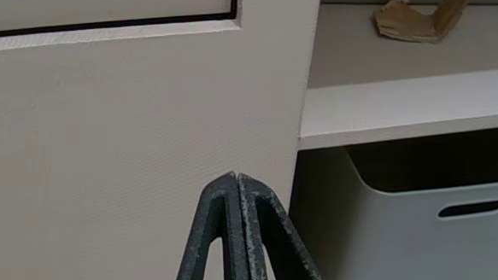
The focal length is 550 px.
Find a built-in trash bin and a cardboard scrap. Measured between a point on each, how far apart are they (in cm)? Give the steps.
Built-in trash bin: at (418, 209), depth: about 61.1 cm
Cardboard scrap: at (403, 24), depth: about 60.5 cm
Gap in the image plane: about 20.6 cm
Depth gap = 61.1 - 60.5 = 0.6 cm
Straight-line distance = sqrt(gap in the image plane^2 + depth gap^2) = sqrt(20.6^2 + 0.6^2) = 20.6 cm
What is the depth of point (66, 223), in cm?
49.2
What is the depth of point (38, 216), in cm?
48.0
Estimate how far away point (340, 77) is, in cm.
54.8
